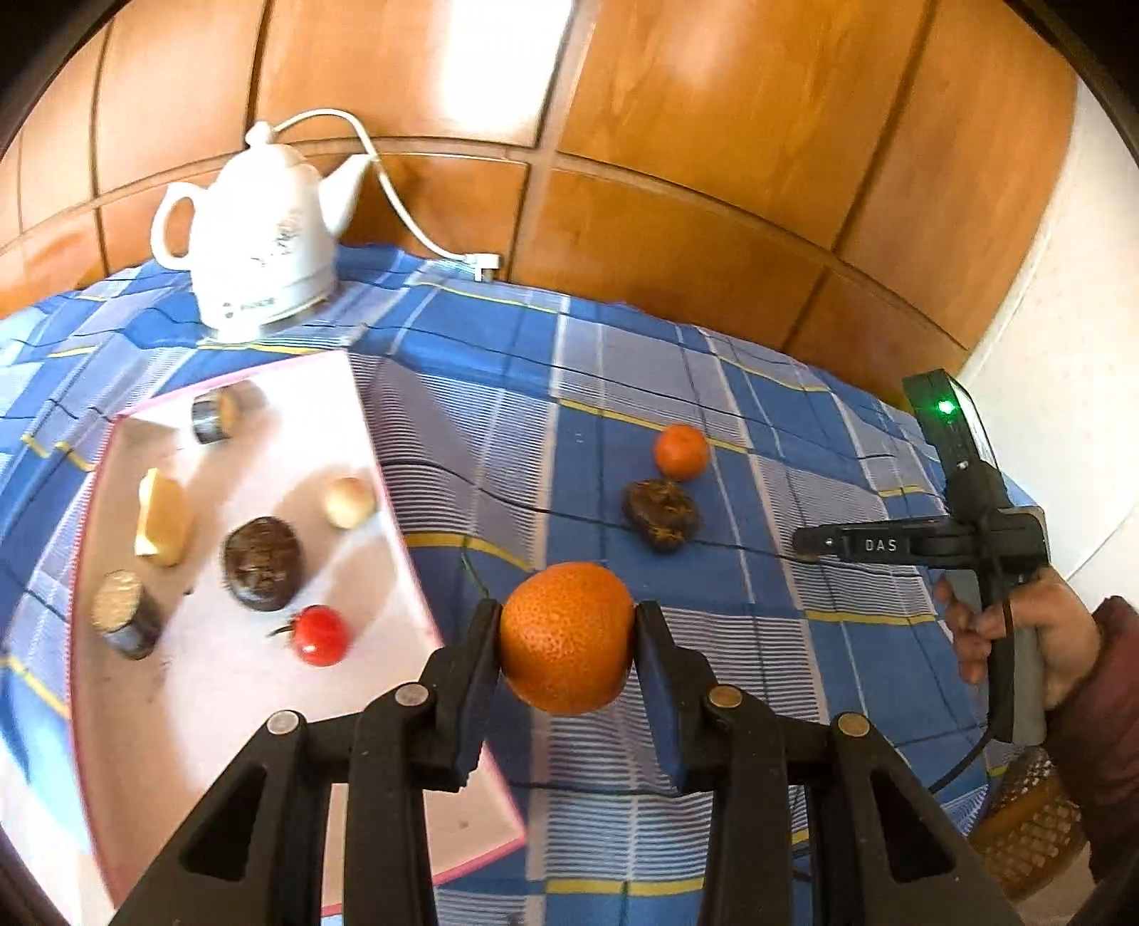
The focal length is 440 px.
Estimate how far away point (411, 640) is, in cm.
17.6
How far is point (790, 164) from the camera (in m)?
0.344
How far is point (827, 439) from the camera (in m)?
0.410
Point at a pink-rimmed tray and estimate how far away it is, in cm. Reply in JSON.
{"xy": [235, 670], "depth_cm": 14.2}
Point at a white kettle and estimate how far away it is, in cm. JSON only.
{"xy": [267, 226], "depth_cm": 23.9}
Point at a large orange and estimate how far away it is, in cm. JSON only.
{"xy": [567, 622], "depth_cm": 9.8}
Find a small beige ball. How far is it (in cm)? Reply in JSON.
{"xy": [349, 499], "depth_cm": 19.4}
